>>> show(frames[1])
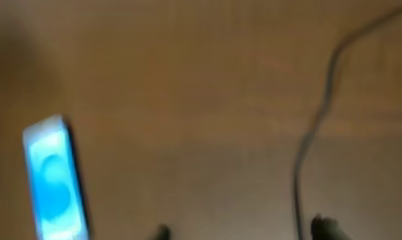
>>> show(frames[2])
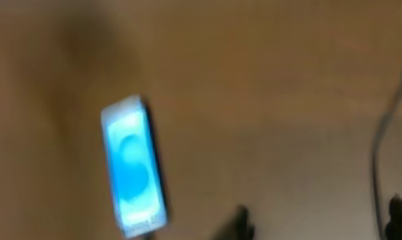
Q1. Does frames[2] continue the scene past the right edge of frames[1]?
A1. no

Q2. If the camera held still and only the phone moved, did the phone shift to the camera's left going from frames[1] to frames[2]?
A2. no

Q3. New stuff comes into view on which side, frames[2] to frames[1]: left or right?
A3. right

